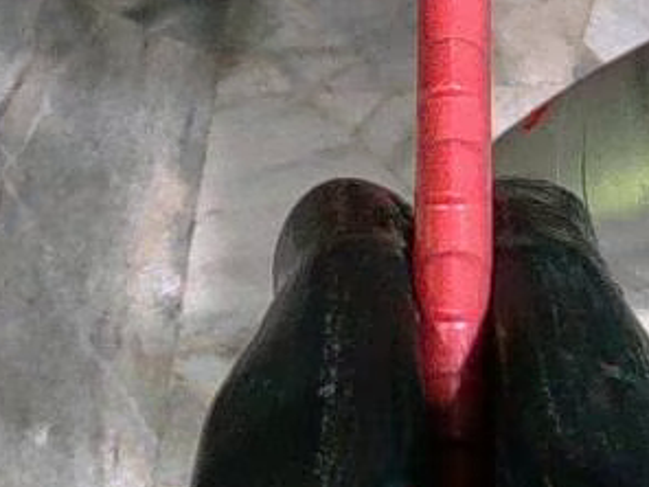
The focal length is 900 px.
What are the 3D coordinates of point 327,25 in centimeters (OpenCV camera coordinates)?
(0.3, -24.7, 98.8)

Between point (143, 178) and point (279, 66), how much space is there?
0.636ft

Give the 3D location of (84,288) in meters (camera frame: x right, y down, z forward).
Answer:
(-0.224, 0.040, 0.847)

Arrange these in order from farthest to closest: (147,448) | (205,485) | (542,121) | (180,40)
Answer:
(180,40) → (147,448) → (542,121) → (205,485)

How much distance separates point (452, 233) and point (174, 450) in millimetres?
754

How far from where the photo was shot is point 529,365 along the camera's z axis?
63mm

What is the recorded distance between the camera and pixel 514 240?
0.074 metres

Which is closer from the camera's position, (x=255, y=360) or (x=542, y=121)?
(x=255, y=360)

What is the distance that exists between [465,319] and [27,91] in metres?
0.923

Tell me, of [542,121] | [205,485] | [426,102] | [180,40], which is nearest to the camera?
[205,485]

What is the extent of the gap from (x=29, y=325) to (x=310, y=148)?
12.62 inches

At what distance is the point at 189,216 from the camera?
88.2 centimetres

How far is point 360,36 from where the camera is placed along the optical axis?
3.225ft

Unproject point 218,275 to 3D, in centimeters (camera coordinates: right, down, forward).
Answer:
(-10.1, 2.9, 86.1)

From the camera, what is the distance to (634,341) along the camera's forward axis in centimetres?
6.6

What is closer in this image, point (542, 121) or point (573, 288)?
point (573, 288)

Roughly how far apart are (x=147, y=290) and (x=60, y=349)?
9.3 centimetres

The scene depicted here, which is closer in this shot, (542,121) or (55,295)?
(542,121)

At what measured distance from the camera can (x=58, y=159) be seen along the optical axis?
2.939 feet

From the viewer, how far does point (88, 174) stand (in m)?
0.892

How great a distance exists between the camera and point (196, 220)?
88.2 centimetres

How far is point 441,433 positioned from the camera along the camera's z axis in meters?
0.070

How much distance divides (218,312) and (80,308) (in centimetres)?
12.7
